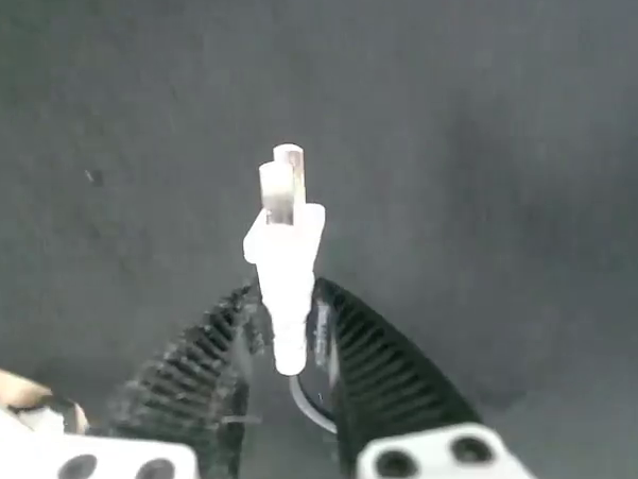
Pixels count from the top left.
proximity winner the two-prong plug at (286,232) vs pixel (620,226) ... two-prong plug at (286,232)
depth to pixel (477,32) (mm) ... 172
the two-prong plug at (286,232) to pixel (332,280) straight line (mm) ... 112
